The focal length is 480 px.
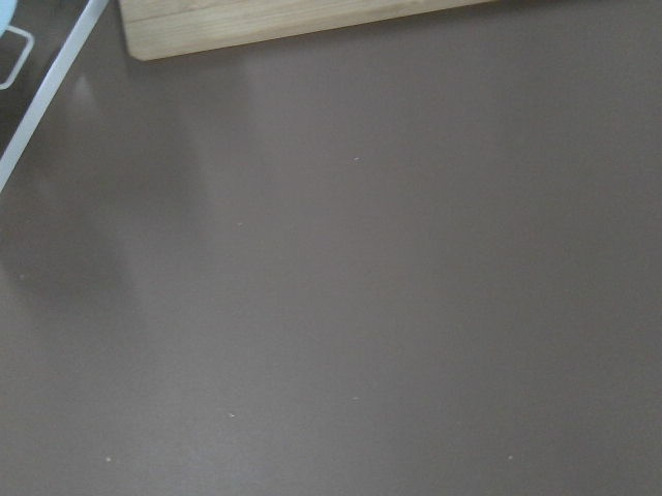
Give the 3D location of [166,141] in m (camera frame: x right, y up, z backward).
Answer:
(-0.115, 0.076, -0.334)

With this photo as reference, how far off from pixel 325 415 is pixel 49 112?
0.963 feet

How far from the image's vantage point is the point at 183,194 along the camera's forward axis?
1.107 feet

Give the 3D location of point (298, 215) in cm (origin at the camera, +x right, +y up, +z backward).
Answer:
(-2.3, 2.4, -32.8)

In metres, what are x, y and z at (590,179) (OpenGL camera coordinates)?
(0.162, 0.045, -0.302)

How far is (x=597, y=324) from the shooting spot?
313 mm

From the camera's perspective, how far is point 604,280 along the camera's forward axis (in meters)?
0.309

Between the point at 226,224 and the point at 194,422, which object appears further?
the point at 194,422

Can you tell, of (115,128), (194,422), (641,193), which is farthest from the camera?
(194,422)

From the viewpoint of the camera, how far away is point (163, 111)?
33.1 cm

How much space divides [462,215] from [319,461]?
0.204m

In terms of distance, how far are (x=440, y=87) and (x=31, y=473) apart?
42.9 cm

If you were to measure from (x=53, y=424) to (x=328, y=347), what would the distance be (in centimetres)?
23.0

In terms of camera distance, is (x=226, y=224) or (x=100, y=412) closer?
(x=226, y=224)

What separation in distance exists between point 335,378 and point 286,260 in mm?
91

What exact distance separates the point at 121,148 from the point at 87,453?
0.782 feet

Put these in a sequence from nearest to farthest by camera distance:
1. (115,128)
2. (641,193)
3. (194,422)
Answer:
(641,193)
(115,128)
(194,422)

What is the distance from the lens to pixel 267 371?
1.137 feet

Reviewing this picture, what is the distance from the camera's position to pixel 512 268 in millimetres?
315

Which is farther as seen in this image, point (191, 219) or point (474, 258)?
point (191, 219)

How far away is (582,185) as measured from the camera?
0.303 meters

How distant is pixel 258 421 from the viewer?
0.353m

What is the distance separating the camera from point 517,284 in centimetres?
31.6
